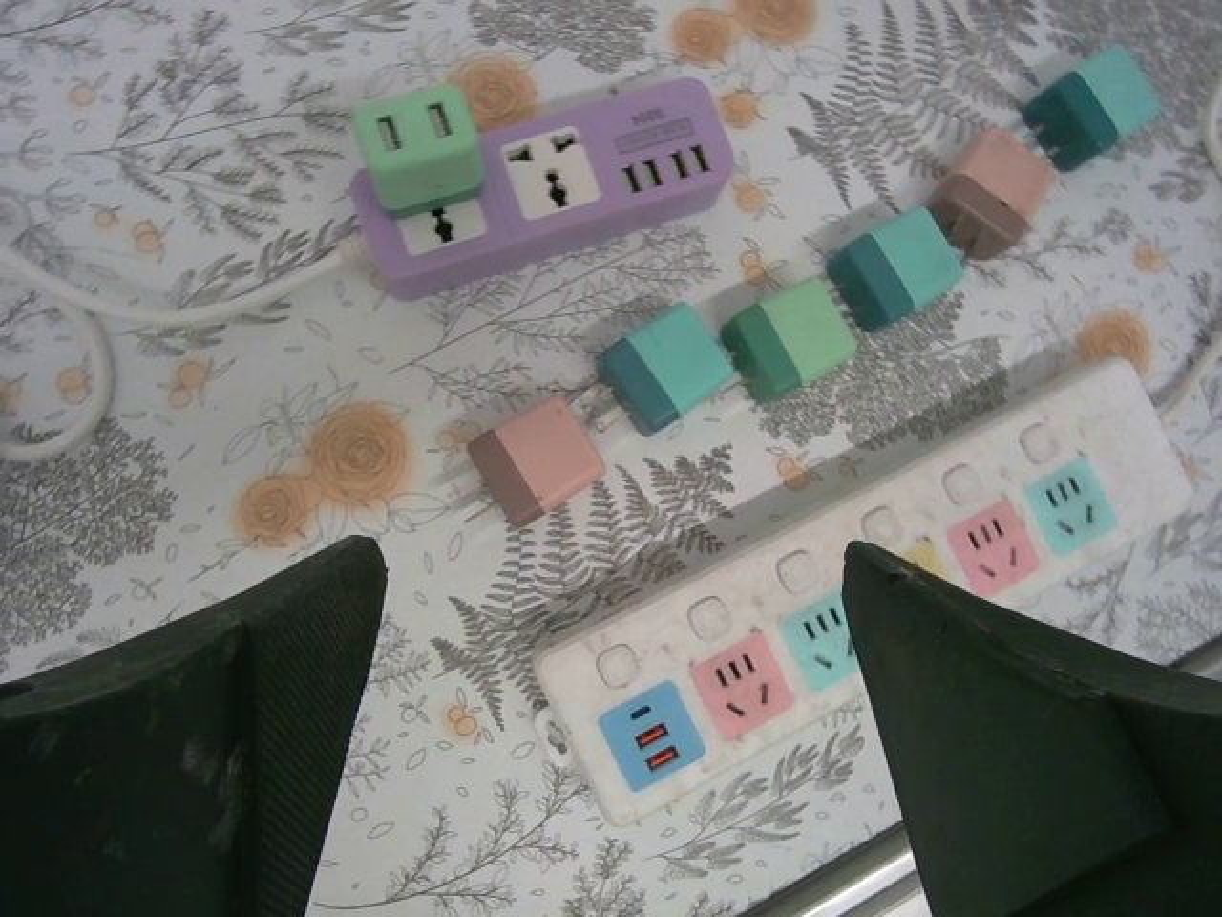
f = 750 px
In this photo, of the white power strip at (768, 616) and the green plug, the one closer to the camera is the green plug.
The real-world width of the green plug is close to 1.6 in.
The distance of the purple socket strip at (573, 182) from the green plug at (415, 148) is about 2.9 in.
The purple socket strip at (573, 182) sits 12.2 in from the camera.
